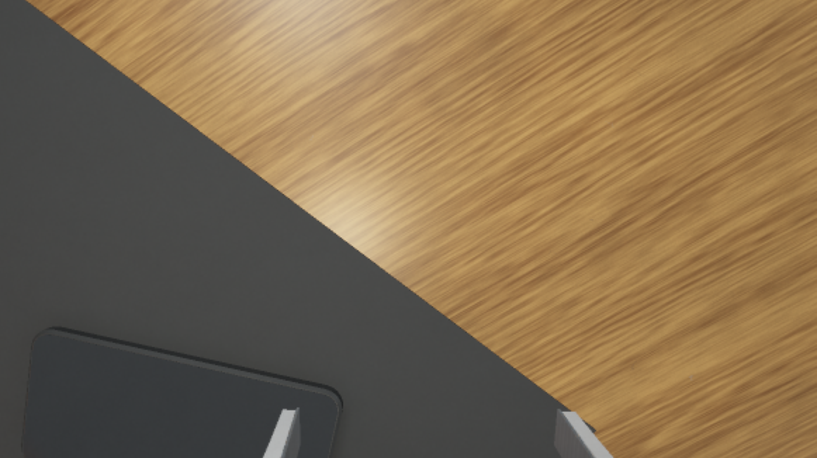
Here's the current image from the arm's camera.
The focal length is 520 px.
Question: How far is it, along the gripper's heading, from the fingertips to the phone at pixel (170, 420) (cm)? Digits only.
Answer: 8.5

Question: Which way and how far, horizontally and vertically, to line the fingers up with the point at (63, 221) (cm)? Digits only. Count right and down as positive.
Answer: [-15.8, -4.6]

Question: Please find the distance between the point at (232, 361) and the gripper's fingertips. (in cm) Digits only.
Answer: 12.7

Question: Please give the three-axis offset from the jaws to the point at (177, 135). (in cm) Digits only. Use signs: + is right and down and forward.
Answer: [-10.3, -8.4, +10.1]

